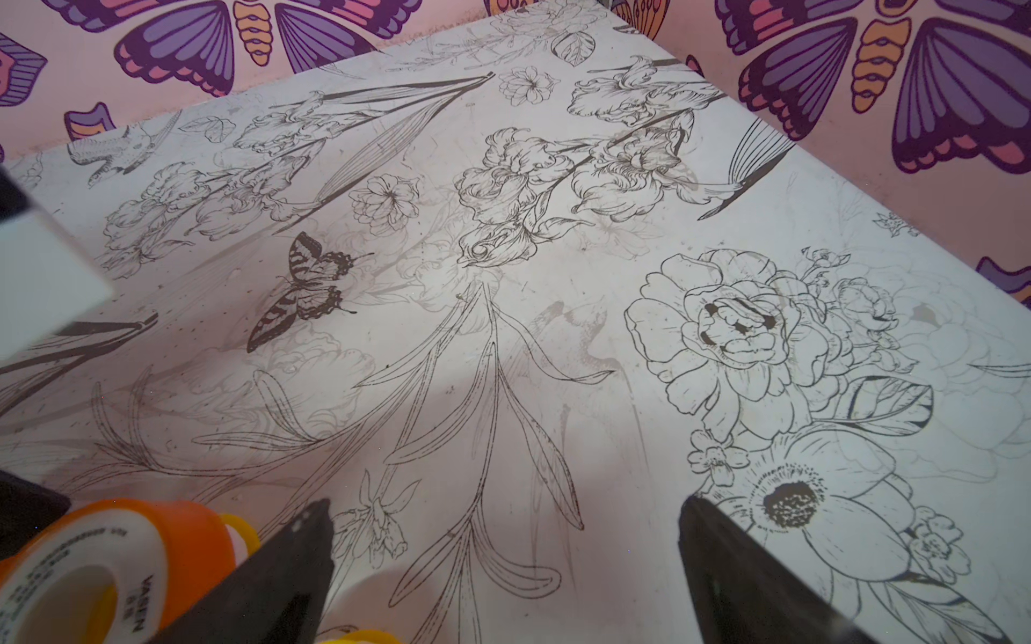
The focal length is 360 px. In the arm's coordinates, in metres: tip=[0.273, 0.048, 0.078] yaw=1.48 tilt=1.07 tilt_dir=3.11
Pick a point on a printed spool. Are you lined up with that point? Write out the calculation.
Printed spool: pixel (105, 578)
Spot straight below the gripper: (526, 545)
Error right in the image ≈ -0.140 m
Error up in the image ≈ -0.013 m
Image right, in the arm's axes = (cos(yaw), sin(yaw)) = (cos(1.48), sin(1.48)) = (0.091, 0.996)
Image up, in the arm's axes = (-sin(yaw), cos(yaw)) = (-0.996, 0.091)
Move = error right × image right + error up × image up = -0.140 × (0.091, 0.996) + (-0.013) × (-0.996, 0.091) = (0.000, -0.141) m
New position = tip + move = (0.273, 0.048) + (0.000, -0.141) = (0.273, -0.093) m
Length of the move = √(0.000² + (-0.141)²) = 0.141 m
Lined up (within 0.02 m)? 0.141 ≥ 0.02, so no
